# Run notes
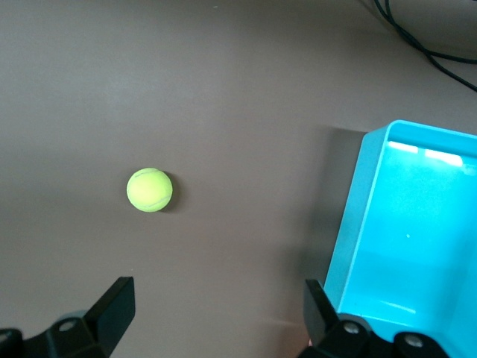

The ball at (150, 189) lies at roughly 41 cm from the camera.
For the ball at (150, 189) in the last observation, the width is 7 cm.
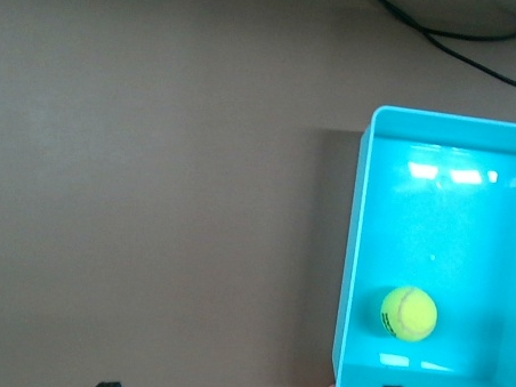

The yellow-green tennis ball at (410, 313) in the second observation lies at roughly 51 cm from the camera.
